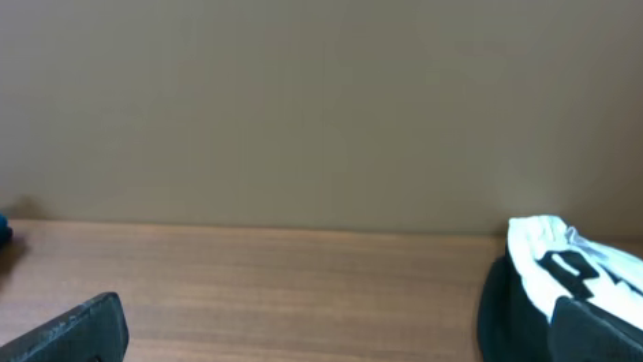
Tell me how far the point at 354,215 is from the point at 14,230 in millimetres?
534

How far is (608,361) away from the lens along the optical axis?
0.075m

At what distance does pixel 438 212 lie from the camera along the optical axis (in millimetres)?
626

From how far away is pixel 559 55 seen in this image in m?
0.499

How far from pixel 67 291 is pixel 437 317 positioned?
449 millimetres

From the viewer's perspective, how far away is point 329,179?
24.76 inches

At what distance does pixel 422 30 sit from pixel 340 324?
34.9cm

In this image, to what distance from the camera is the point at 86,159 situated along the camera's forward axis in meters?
0.678

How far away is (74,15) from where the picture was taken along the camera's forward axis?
0.576m

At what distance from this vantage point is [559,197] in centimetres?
58.7

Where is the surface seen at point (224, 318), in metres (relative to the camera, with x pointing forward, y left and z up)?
(0.508, 0.106, -0.152)

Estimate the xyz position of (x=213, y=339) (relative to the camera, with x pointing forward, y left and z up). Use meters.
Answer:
(0.481, 0.112, -0.165)

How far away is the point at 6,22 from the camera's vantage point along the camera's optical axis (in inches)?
23.44

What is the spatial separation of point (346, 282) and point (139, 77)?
384mm

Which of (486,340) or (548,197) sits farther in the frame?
(548,197)

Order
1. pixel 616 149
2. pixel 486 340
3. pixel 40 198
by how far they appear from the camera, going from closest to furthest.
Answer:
pixel 486 340 < pixel 616 149 < pixel 40 198

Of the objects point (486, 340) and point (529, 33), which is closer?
point (486, 340)

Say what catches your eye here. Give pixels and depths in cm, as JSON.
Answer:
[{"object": "plain wall", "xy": [324, 47], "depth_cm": 54.2}]
